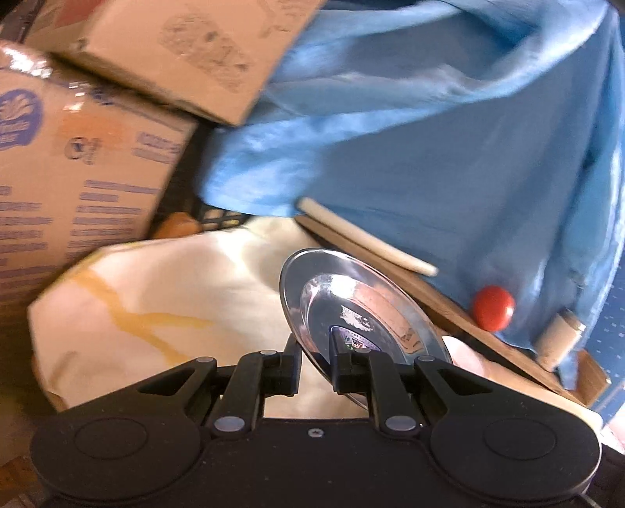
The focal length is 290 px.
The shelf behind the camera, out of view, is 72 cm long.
1. Say which is nearer to the lens: the surface at <417, 70> or the surface at <136, 332>.
the surface at <136, 332>
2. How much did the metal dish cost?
Can't tell from the photo.
3. Next, the distance between the steel plate at pixel <363, 309> and the surface at <512, 125>.
around 40.2 cm
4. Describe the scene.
A black gripper is in front of a shiny metal dish, with a cream cloth or bag behind it. Cardboard boxes are at the upper left, and a large blue cloth hangs at the upper right. A round red object and a long wooden piece are on the right.
5. Compared with the surface at <455, 88>, is the surface at <311, 164> farther from the camera?
yes
6. What depth does the camera see the steel plate at pixel <363, 309> at?
around 22.8 cm
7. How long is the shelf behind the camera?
The shelf behind the camera is 72 cm long.
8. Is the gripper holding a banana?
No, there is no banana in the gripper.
